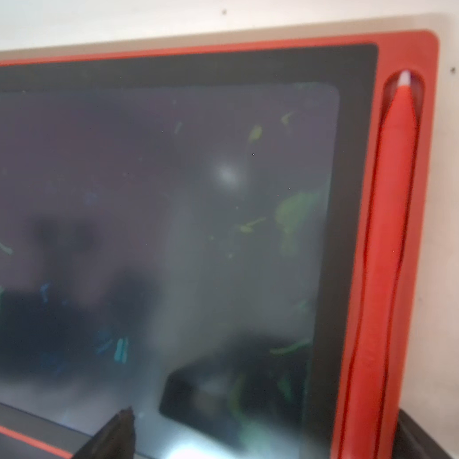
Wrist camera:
<question>If the red stylus were in the middle of the frame, which direction, right or left, would the camera turn to put the writing tablet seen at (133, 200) there instead?</question>
<answer>left</answer>
<question>From the camera's view, which way would the writing tablet have to be slid to move it toward the gripper, left or right?</question>
<answer>right</answer>
